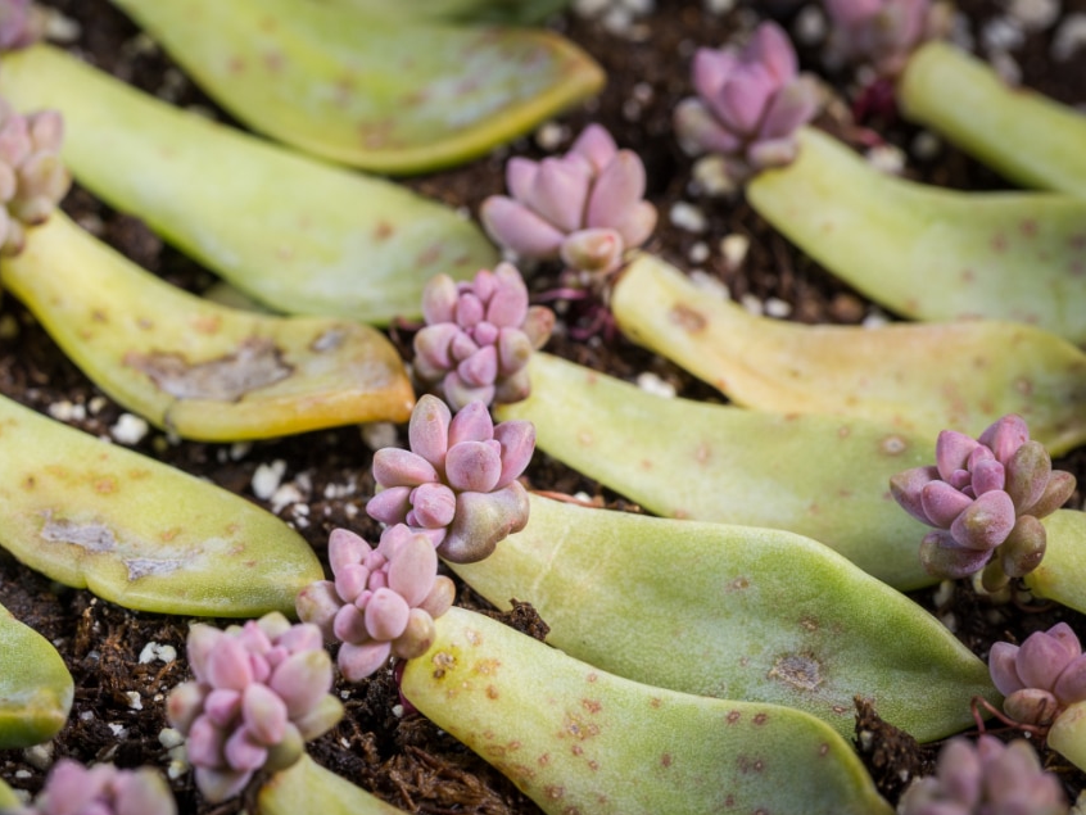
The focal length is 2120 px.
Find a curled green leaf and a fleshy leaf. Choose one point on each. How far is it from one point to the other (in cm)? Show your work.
Curled green leaf: at (57, 484), depth ≈ 17.5 cm
Fleshy leaf: at (734, 616), depth ≈ 16.8 cm
Offset in the image plane ≈ 5.5 cm
Depth offset = 17.5 - 16.8 = 0.7 cm
Straight-line distance = sqrt(offset in the image plane^2 + depth offset^2) = sqrt(5.5^2 + 0.7^2) = 5.5 cm
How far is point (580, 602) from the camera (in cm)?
17.0
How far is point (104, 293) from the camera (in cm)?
19.0
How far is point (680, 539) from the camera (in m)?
0.17
